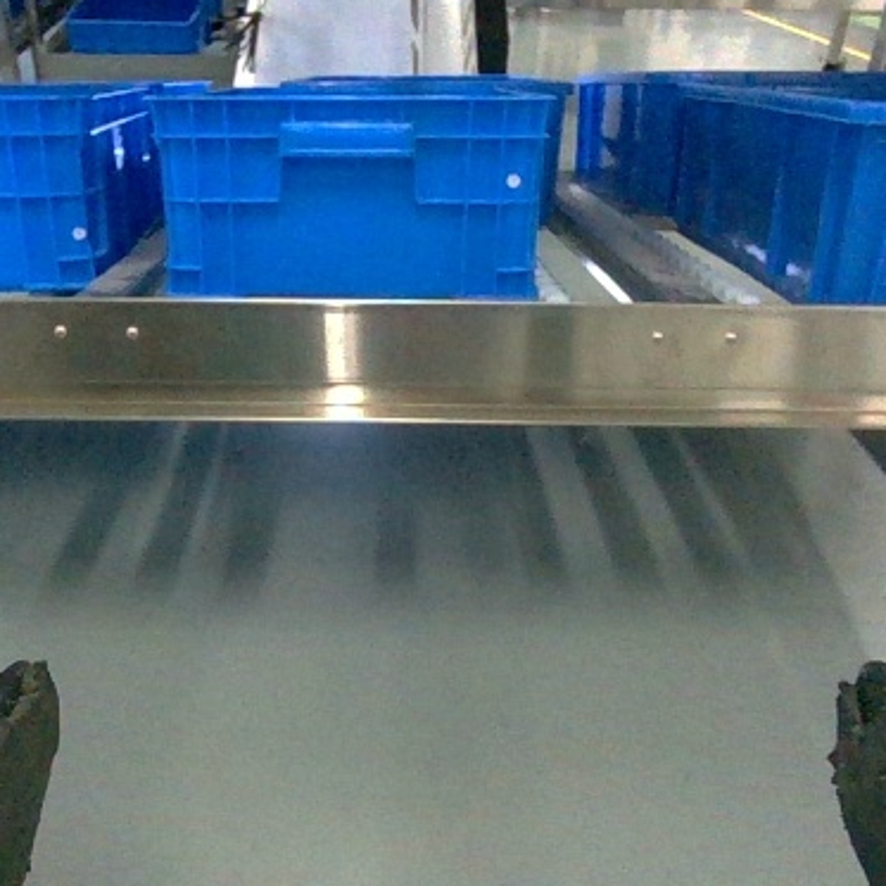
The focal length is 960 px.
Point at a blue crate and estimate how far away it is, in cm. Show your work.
Location: (305, 191)
Edges: (166, 190), (539, 196)
Apparent size = sqrt((539 - 166)**2 + (196 - 190)**2) = 373 px
Real size ~ 29.7 cm
Distance = focal length * real size / apparent size = 960 * 29.7 / 373 = 76.4 cm
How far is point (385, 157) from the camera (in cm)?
73.5
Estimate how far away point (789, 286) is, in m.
0.828
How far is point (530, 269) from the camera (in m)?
0.787
